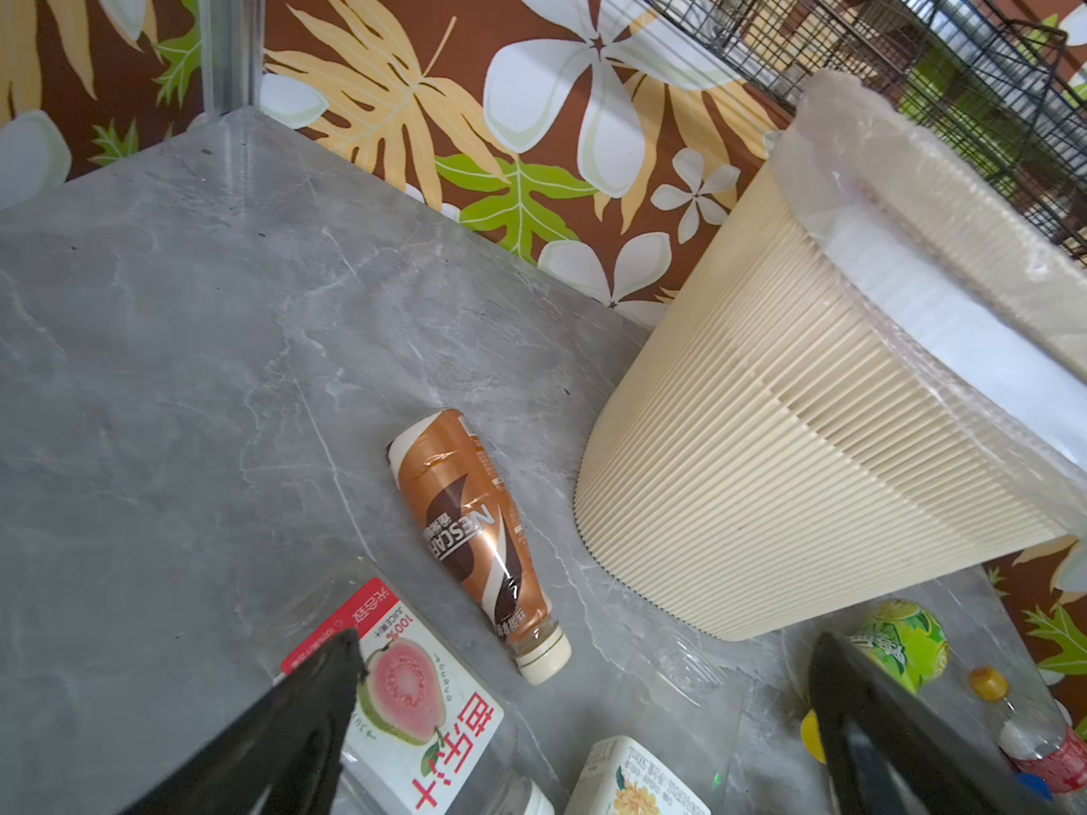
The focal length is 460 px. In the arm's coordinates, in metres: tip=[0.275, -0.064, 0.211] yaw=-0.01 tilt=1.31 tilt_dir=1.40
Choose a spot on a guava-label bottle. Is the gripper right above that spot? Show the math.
Guava-label bottle: at (413, 706)
Going straight down, the gripper lands at: (394, 779)
Gap right in the image ≈ 0.001 m
Gap up in the image ≈ 0.025 m
Image right, in the arm's axes = (cos(yaw), sin(yaw)) = (cos(-0.01), sin(-0.01)) = (1.000, -0.010)
Image up, in the arm's axes = (-sin(yaw), cos(yaw)) = (0.010, 1.000)
Move = gap right × image right + gap up × image up = 0.001 × (1.000, -0.010) + 0.025 × (0.010, 1.000) = (0.001, 0.025) m
New position = tip + move = (0.275, -0.064) + (0.001, 0.025) = (0.276, -0.039) m
Length of the move = √(0.001² + 0.025²) = 0.025 m
Lined up (within 0.02 m)? 0.025 ≥ 0.02, so no
